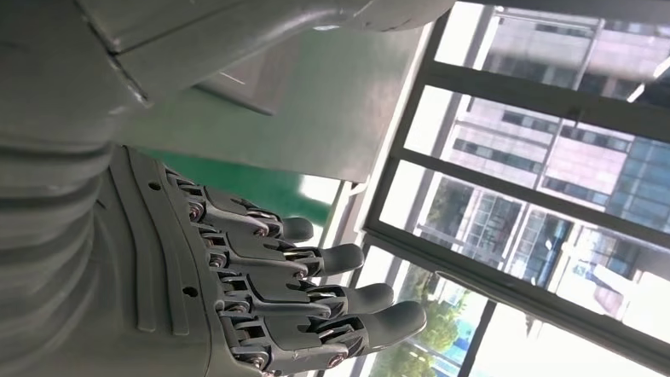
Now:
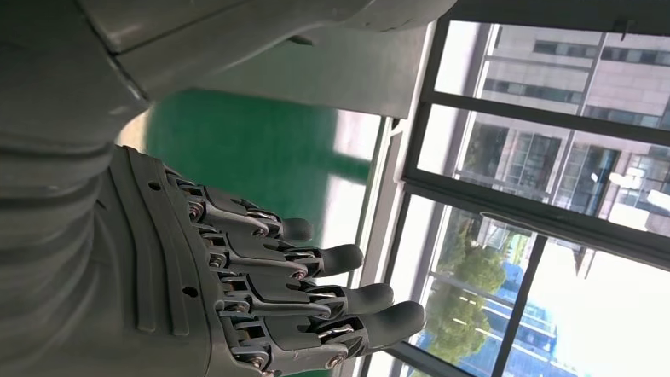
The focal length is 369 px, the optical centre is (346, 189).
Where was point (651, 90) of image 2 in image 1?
[603, 170]
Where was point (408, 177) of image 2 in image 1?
[370, 228]
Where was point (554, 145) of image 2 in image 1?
[514, 209]
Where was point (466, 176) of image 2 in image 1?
[428, 232]
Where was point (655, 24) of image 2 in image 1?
[606, 113]
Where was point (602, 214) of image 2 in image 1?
[552, 283]
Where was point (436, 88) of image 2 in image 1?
[406, 145]
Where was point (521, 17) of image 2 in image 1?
[490, 93]
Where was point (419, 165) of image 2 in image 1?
[382, 217]
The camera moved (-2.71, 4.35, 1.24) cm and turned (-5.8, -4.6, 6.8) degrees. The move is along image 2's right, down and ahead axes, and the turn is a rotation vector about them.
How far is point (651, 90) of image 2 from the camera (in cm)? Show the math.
Match in image 1: (603, 170)
Lens distortion: small
Without the rotation = (603, 170) rotated by (5.8, 4.6, -6.8) degrees = (647, 95)
Parallax in y = 95 − 90 = 5 px, too small to triangulate
Estimated depth ≈ 203.2 cm
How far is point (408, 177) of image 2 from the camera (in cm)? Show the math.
Match in image 1: (370, 228)
Lens distortion: small
Without the rotation = (370, 228) rotated by (5.8, 4.6, -6.8) degrees = (402, 186)
Parallax in y = 186 − 177 = 9 px, too small to triangulate
Estimated depth ≈ 271.8 cm
